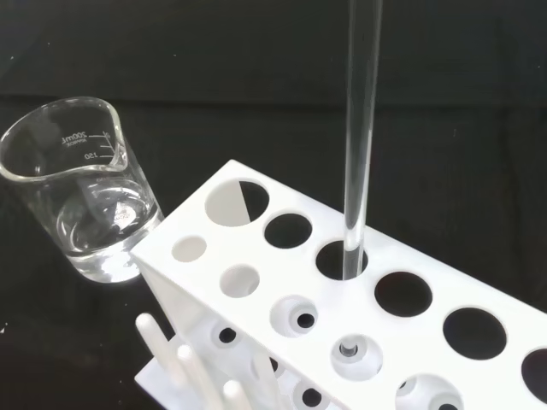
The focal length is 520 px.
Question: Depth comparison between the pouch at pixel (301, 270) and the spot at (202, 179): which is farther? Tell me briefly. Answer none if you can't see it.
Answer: none

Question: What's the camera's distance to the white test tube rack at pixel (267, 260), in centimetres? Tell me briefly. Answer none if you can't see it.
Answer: Measured from the camera, the white test tube rack at pixel (267, 260) is 22.0 cm away.

